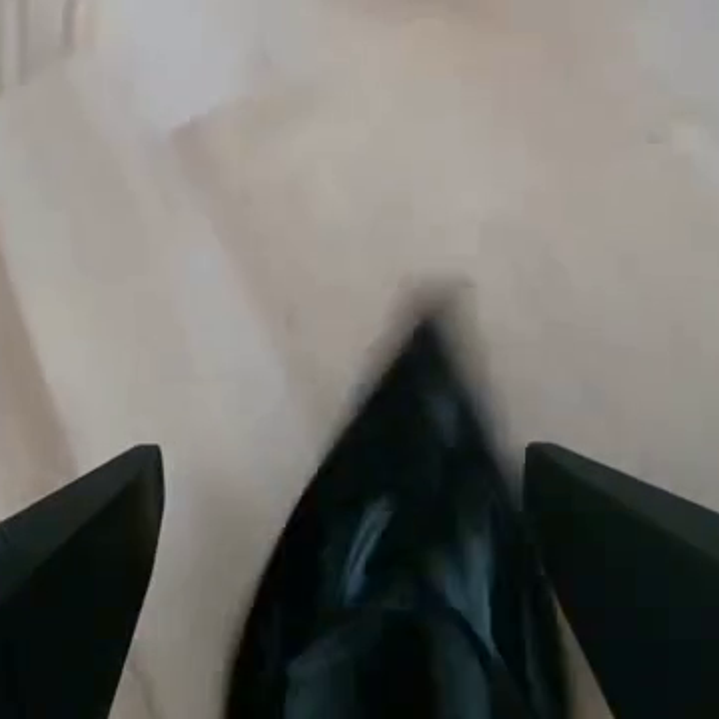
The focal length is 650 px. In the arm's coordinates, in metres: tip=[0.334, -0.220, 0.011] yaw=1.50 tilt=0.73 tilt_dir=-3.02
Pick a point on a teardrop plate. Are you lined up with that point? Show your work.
Teardrop plate: pixel (396, 540)
Where the gripper would land, going straight down: (356, 491)
Offset right in the picture ≈ 0.007 m
Offset up in the picture ≈ -0.010 m
Picture right, in the arm's axes = (cos(yaw), sin(yaw)) = (cos(1.50), sin(1.50)) = (0.071, 0.997)
Picture up, in the arm's axes = (-sin(yaw), cos(yaw)) = (-0.997, 0.071)
Move = offset right × picture right + offset up × picture up = 0.007 × (0.071, 0.997) + (-0.010) × (-0.997, 0.071) = (0.010, 0.006) m
New position = tip + move = (0.334, -0.220) + (0.010, 0.006) = (0.344, -0.214) m
Length of the move = √(0.010² + 0.006²) = 0.012 m
Lined up (within 0.02 m)? 0.012 < 0.02, so yes
